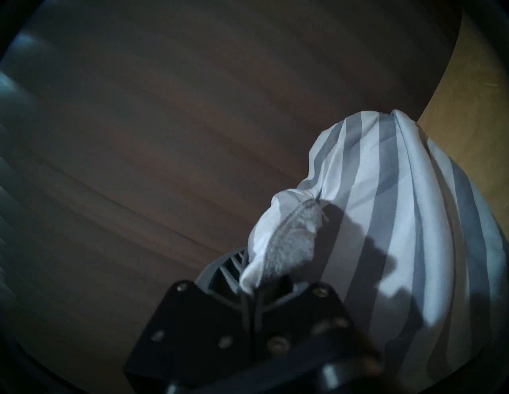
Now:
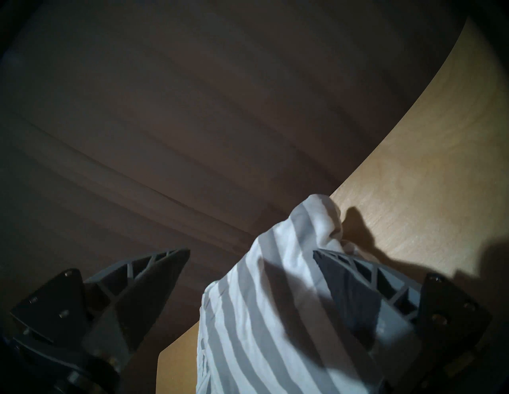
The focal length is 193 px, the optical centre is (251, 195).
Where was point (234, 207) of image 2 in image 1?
[245, 243]
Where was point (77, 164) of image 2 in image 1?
[97, 204]
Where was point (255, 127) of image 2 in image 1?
[262, 169]
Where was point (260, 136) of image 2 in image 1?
[266, 176]
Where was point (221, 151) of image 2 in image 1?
[231, 191]
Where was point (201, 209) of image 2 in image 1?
[213, 245]
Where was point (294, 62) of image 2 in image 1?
[293, 109]
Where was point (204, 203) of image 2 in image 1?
[216, 240]
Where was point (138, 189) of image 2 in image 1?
[154, 228]
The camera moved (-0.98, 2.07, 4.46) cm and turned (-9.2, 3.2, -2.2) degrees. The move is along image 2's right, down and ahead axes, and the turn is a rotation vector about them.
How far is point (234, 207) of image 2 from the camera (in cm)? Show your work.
Same point in image 1: (245, 243)
Lens distortion: small
Corrected for the turn = (245, 243) rotated by (9.2, -3.2, 2.2) degrees = (233, 211)
Shift in y = 211 − 207 = 4 px, too small to triangulate
Depth ≈ 86.9 cm
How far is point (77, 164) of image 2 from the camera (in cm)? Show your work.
Same point in image 1: (97, 204)
Lens distortion: too large to triangulate
Depth ≈ 65.7 cm
